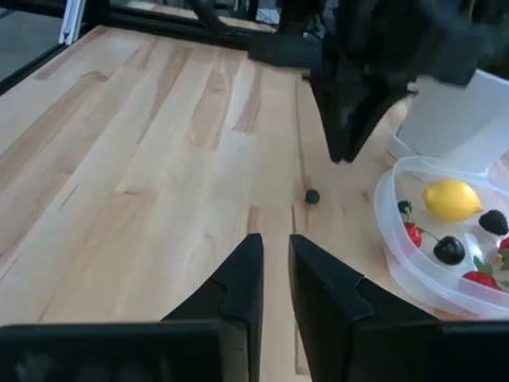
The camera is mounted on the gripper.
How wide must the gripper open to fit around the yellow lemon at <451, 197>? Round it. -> 5 cm
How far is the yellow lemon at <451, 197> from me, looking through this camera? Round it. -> 35 cm
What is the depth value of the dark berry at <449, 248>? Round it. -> 31 cm
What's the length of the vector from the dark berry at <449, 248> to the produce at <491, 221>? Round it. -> 9 cm
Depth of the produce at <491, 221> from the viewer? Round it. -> 36 cm
